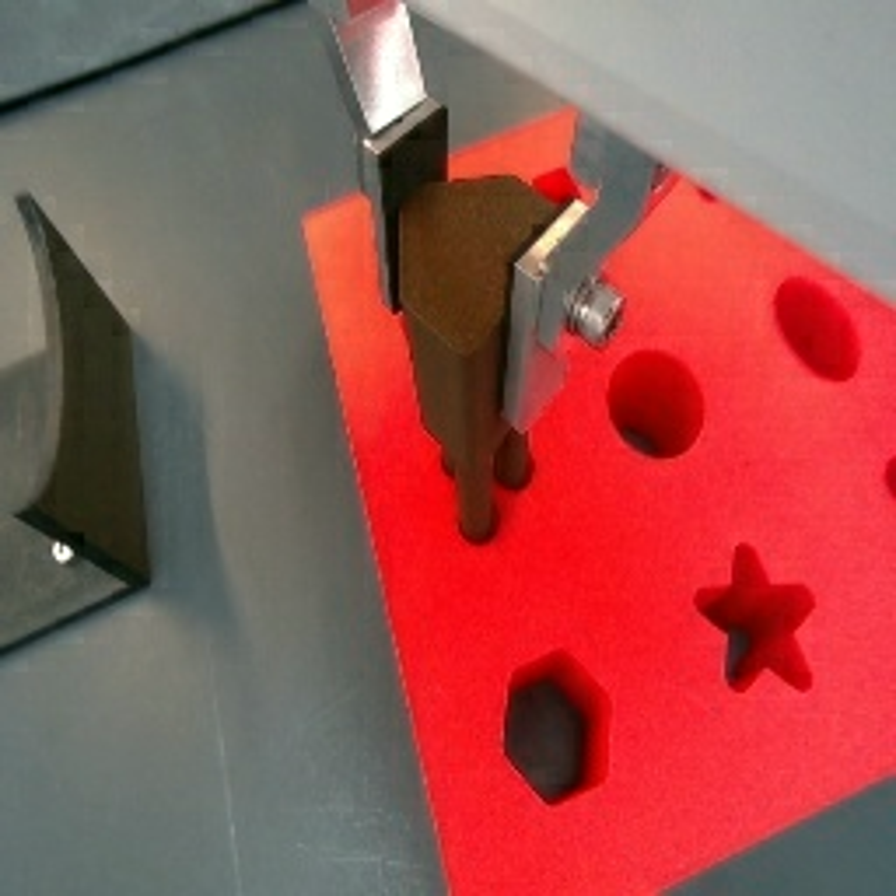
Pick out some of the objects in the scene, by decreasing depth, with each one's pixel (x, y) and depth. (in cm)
black curved bracket: [78, 544], 21.2 cm
red board with holes: [670, 652], 17.6 cm

